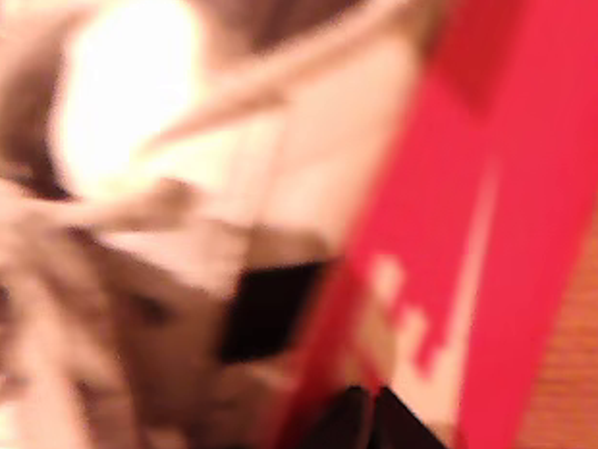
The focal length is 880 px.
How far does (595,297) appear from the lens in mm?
188

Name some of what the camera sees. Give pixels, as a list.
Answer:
- white shoe (18, 243)

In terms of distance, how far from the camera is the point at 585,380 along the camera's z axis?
0.182 meters

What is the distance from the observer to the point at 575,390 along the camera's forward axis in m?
0.182

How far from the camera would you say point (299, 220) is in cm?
11.5

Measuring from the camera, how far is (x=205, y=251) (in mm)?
114
